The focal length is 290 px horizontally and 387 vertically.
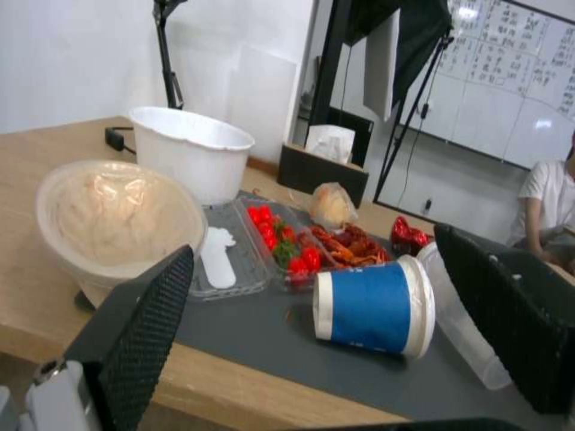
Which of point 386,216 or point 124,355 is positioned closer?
point 124,355

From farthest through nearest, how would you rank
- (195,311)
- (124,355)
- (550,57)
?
(550,57) > (195,311) > (124,355)

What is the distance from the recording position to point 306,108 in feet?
6.030

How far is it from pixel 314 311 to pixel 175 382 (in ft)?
0.514

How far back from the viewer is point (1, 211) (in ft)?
1.155

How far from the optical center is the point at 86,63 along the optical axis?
0.797 m

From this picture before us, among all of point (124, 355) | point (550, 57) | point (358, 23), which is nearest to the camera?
point (124, 355)

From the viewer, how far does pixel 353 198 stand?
752mm

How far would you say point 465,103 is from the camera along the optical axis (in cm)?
239.1

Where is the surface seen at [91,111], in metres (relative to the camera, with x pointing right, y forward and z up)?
(-0.567, 0.832, 0.237)

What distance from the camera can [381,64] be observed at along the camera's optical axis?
4.193 feet

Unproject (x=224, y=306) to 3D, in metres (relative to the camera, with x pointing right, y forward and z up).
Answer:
(-0.070, 0.320, -0.070)

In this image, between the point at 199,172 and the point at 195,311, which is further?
the point at 199,172

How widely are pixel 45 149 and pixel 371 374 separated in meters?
0.606

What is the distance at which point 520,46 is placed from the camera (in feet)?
7.430

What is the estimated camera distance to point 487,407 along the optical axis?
0.304 meters

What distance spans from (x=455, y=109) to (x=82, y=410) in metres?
2.843

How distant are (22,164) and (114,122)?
32.1cm

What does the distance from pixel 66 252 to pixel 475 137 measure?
9.522ft

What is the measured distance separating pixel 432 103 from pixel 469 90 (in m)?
0.302

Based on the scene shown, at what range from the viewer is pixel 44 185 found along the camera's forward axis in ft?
0.863

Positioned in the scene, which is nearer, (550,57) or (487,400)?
(487,400)

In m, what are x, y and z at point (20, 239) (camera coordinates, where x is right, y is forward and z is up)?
(-0.297, 0.319, -0.015)
